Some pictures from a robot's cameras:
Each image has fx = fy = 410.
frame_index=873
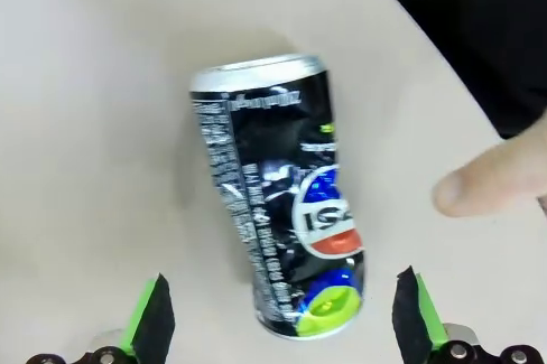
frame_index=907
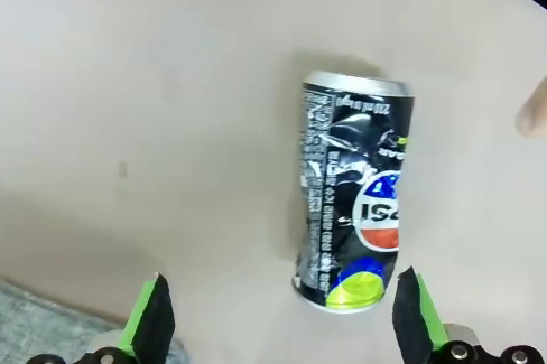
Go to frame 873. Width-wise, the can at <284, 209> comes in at 4 centimeters.
